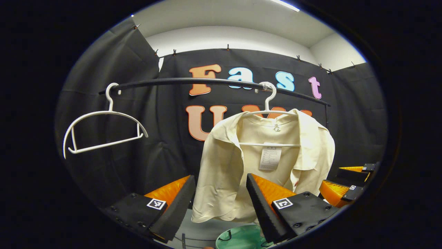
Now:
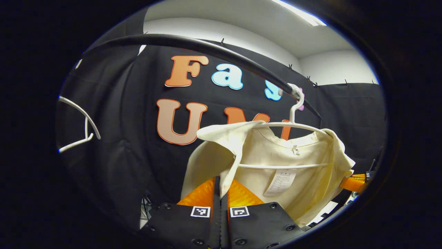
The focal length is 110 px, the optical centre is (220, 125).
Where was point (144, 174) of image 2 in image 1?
[179, 168]
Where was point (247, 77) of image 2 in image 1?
[257, 77]
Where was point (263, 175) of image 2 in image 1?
[254, 151]
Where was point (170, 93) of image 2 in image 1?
[195, 100]
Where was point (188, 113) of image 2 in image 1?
[212, 115]
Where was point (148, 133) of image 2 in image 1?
[182, 135]
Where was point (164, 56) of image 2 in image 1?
[182, 70]
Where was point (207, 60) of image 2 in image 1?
[219, 68]
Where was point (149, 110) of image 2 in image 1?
[180, 116]
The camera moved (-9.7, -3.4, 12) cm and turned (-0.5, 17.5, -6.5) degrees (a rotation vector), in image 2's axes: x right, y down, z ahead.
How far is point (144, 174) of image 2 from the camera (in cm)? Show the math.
Match in image 1: (179, 168)
Lens distortion: too large to triangulate
Depth ≈ 60.9 cm
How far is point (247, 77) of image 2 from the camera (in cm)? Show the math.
Match in image 1: (257, 77)
Lens distortion: too large to triangulate
Depth ≈ 78.5 cm
